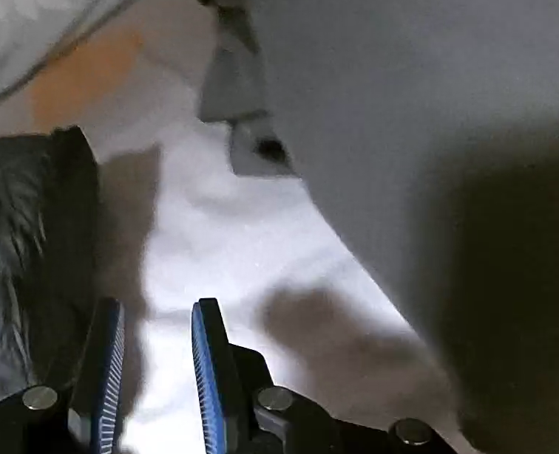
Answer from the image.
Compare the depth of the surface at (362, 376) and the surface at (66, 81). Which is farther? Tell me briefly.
Looks like the surface at (66, 81).

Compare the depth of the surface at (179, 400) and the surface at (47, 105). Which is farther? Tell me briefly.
Looks like the surface at (47, 105).

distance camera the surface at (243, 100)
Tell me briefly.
About 17.4 cm from the camera.

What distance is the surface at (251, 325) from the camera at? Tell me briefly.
18.8 cm or so.

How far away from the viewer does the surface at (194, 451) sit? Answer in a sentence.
It's roughly 17.1 cm from the lens.

